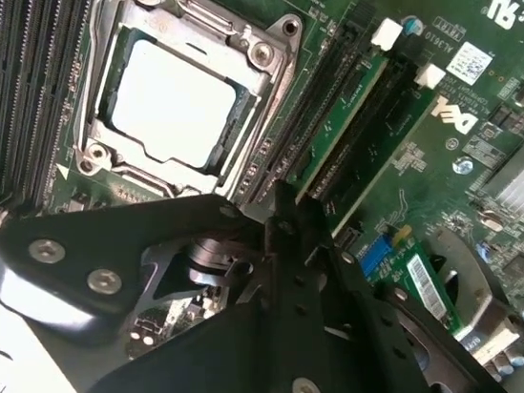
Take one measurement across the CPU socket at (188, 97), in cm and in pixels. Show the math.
Real size ≈ 7.7 cm
Edge pixels: (87, 81), (274, 112)
Size in the image = √((274 − 87)² + (112 − 81)²) = 190 px
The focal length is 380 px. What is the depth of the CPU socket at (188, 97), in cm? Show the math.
Distance = focal length × real size ÷ size in the image = 380 × 7.7 ÷ 190 = 15.4 cm
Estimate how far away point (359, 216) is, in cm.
18.1
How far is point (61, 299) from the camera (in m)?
0.067
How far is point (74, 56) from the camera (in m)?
0.151
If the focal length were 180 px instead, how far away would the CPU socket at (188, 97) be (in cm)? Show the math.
Distance = focal length × real size ÷ size in the image = 180 × 7.7 ÷ 190 = 7.3 cm
